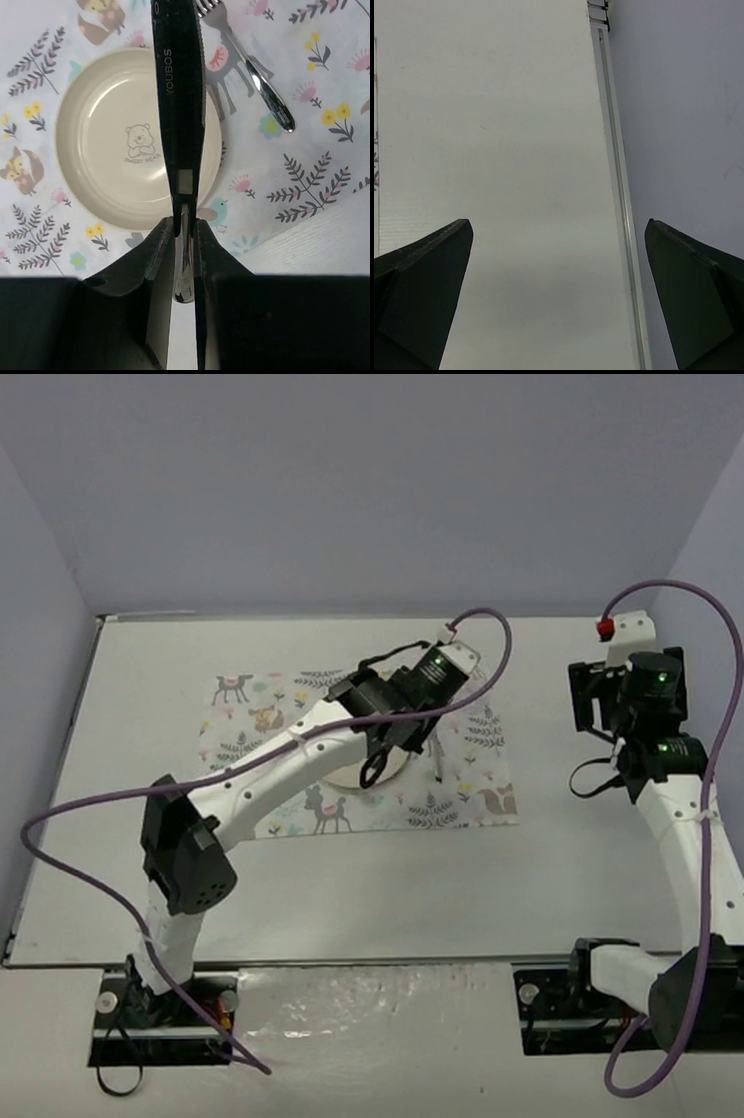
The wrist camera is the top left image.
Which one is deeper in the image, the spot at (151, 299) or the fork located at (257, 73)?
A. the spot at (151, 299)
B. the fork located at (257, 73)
B. the fork located at (257, 73)
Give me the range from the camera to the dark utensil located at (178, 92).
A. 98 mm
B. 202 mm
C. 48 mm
A. 98 mm
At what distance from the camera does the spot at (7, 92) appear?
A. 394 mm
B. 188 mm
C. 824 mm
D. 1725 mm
A. 394 mm
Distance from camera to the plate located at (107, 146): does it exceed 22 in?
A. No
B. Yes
A. No
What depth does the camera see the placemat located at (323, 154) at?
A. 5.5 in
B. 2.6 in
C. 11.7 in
C. 11.7 in
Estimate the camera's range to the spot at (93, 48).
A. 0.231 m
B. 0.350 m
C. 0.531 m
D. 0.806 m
B. 0.350 m
